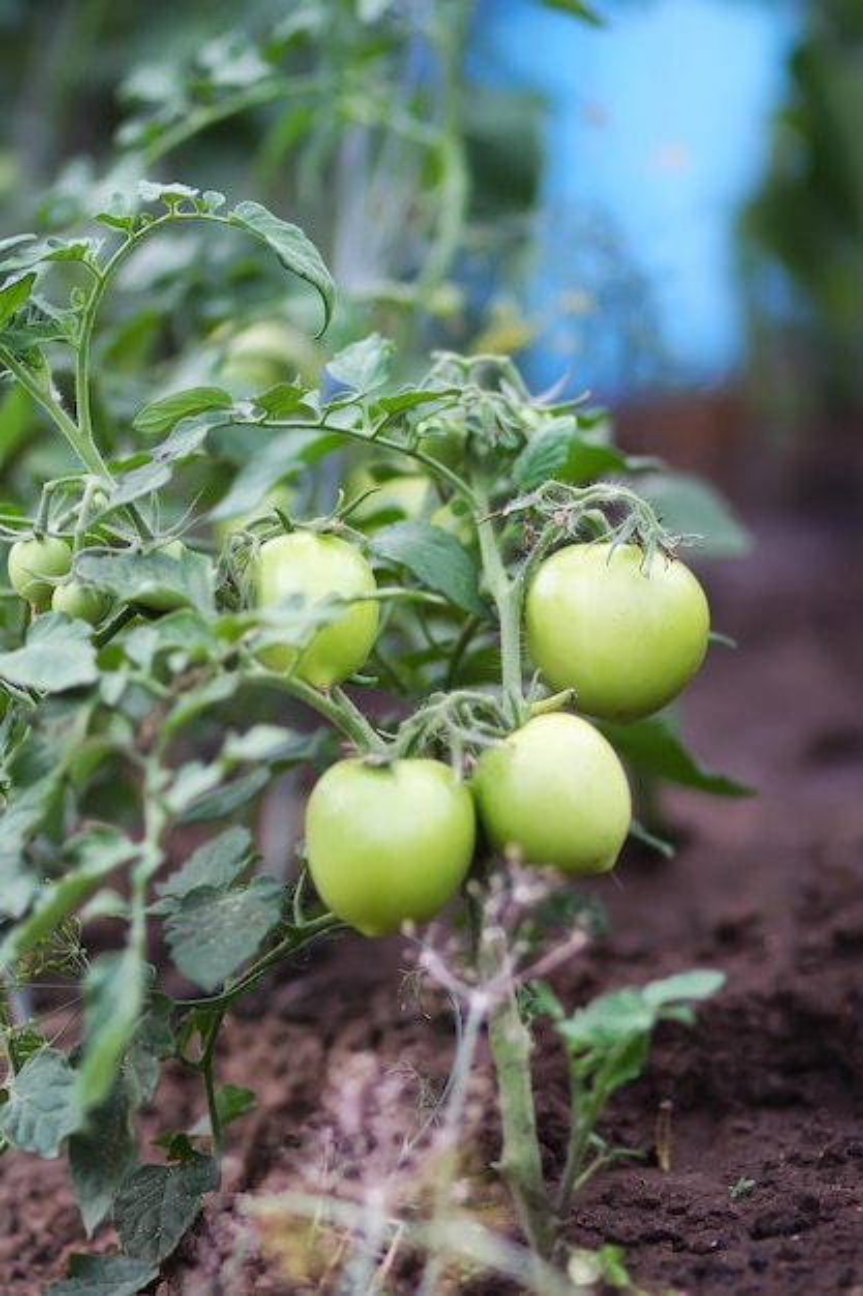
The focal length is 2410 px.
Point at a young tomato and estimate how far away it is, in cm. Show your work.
Pixel: (615, 628)
Edges: (528, 591), (698, 665)
Size in the image = √((698 - 528)² + (665 - 591)²) = 185 px
Real size ≈ 6.2 cm
Depth = focal length × real size / size in the image = 2410 × 6.2 / 185 = 80.8 cm
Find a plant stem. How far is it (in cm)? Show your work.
Pixel: (516, 1098)
Edges: (491, 932), (541, 1255)
Size in the image = √((541 - 491)² + (1255 - 932)²) = 327 px
Real size ≈ 10.2 cm
Depth = focal length × real size / size in the image = 2410 × 10.2 / 327 = 75.2 cm
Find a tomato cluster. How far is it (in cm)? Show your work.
Pixel: (528, 769)
Edges: (342, 918), (698, 582)
Size in the image = √((698 - 342)² + (918 - 582)²) = 490 px
Real size ≈ 15.5 cm
Depth = focal length × real size / size in the image = 2410 × 15.5 / 490 = 76.2 cm
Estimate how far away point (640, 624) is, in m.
0.797
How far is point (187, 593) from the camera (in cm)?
76.7
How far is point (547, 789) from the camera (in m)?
0.755
